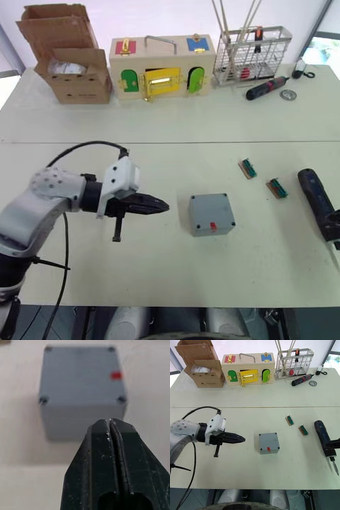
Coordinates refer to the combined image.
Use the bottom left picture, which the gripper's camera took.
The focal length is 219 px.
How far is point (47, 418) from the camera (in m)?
0.178
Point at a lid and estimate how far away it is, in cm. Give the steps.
Location: (80, 375)
Opposite edges: (41, 375), (122, 375)
Size in pixels = 122 - 41 = 81 px
Real size ≈ 7.0 cm
Depth = focal length * real size / size in pixels = 219 * 7.0 / 81 = 18.9 cm
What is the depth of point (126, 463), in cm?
6.5
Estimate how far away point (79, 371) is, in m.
0.193
